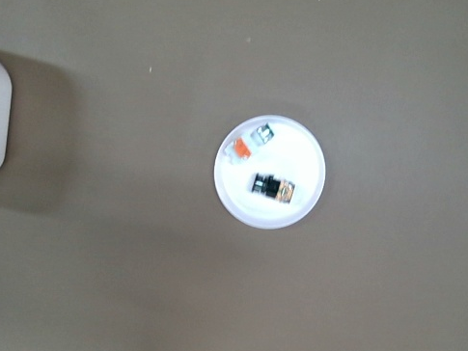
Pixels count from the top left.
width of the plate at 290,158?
7.2 inches.
